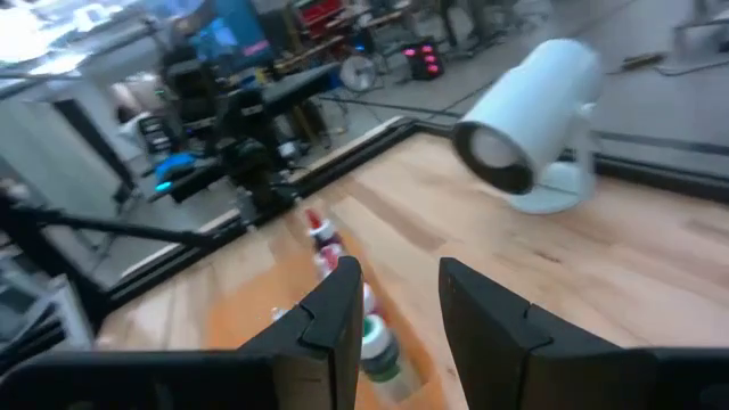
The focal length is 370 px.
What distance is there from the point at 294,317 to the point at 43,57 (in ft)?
18.557

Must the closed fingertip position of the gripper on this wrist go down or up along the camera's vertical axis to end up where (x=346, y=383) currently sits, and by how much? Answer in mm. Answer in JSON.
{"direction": "down", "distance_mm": 17}

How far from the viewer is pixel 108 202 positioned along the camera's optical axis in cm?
435.9

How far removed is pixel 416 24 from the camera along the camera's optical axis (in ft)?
16.395

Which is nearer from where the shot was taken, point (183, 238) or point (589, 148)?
point (589, 148)

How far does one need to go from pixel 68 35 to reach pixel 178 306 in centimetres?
511.4

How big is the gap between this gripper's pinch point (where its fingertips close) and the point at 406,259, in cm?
36.7

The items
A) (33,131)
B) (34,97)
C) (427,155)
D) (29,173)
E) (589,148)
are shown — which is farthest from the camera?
(34,97)

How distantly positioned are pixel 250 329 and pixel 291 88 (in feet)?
3.274

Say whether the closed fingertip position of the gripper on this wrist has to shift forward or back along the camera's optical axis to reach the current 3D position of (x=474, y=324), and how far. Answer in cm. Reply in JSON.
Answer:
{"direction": "back", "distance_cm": 3.0}

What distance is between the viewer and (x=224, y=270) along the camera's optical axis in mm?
645

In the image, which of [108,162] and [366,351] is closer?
[366,351]

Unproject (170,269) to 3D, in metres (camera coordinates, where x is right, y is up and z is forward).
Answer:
(-0.378, -0.119, 0.711)

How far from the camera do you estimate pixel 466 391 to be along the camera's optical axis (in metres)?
0.086

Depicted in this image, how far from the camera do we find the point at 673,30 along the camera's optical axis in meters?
2.876

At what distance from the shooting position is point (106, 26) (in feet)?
13.894

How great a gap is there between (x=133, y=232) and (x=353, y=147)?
473 mm

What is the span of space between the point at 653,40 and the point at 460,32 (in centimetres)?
234.9

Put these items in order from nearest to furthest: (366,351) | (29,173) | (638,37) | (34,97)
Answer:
(366,351) < (638,37) < (29,173) < (34,97)

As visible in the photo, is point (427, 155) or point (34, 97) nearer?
point (427, 155)

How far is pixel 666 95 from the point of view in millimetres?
2228

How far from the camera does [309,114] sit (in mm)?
1935

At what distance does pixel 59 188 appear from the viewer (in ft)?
12.018

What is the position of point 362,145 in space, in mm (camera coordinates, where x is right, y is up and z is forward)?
(-8, 142, 841)

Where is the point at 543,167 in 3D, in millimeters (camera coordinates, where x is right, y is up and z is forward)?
(183, 41, 379)

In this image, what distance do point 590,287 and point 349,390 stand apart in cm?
32.7

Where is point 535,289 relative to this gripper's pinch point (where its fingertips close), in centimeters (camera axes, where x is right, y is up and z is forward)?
(15.1, -6.0, 24.3)
